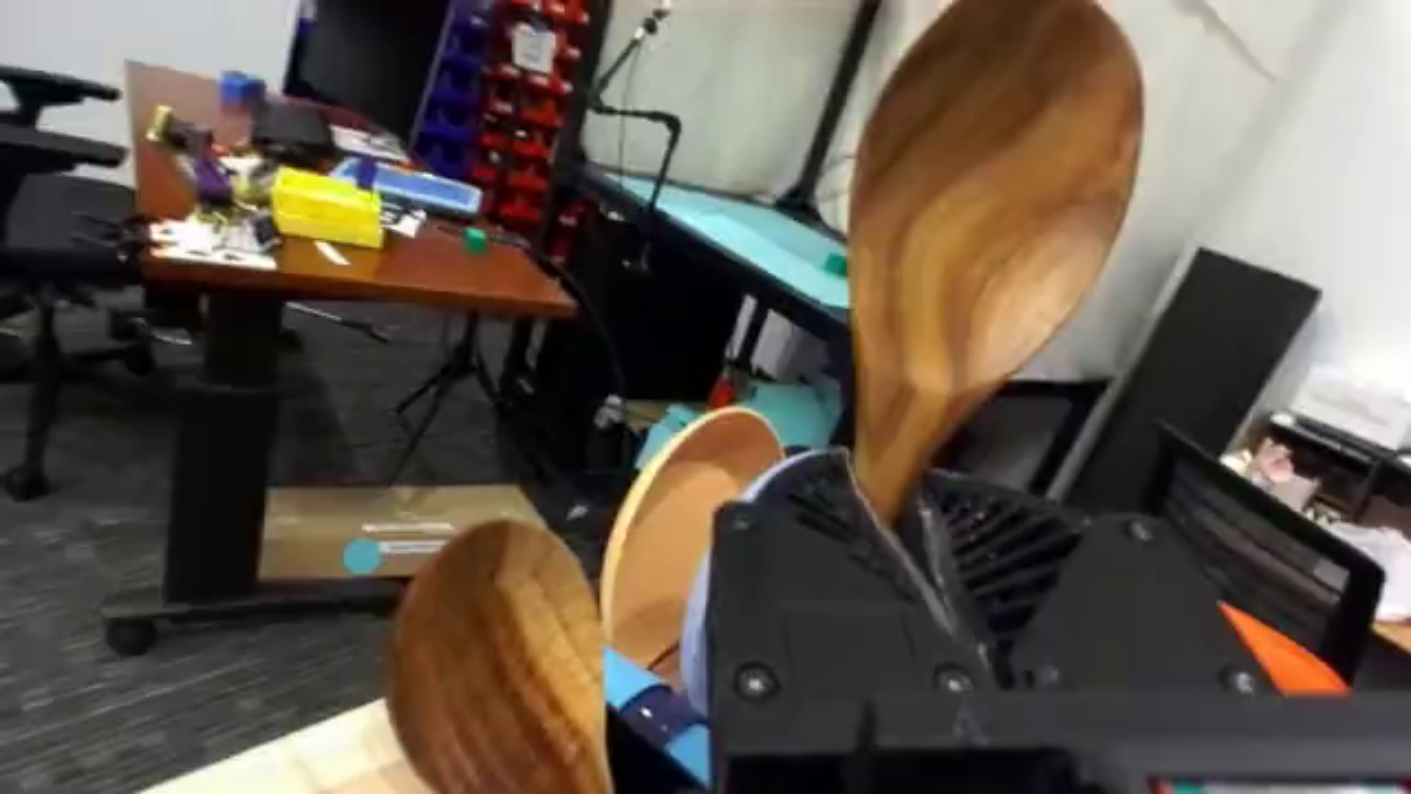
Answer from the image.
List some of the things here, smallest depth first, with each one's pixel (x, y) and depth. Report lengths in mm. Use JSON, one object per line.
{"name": "wooden spoon", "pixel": [997, 162], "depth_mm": 132}
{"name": "wooden spoon", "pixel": [494, 684], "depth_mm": 219}
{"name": "black office chair", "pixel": [1268, 561], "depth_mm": 1240}
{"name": "yellow box", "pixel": [305, 204], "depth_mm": 1352}
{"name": "cardboard box", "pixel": [309, 532], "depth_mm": 1664}
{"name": "black tripod", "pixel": [461, 362], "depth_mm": 2287}
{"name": "black monitor", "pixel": [371, 58], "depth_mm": 2348}

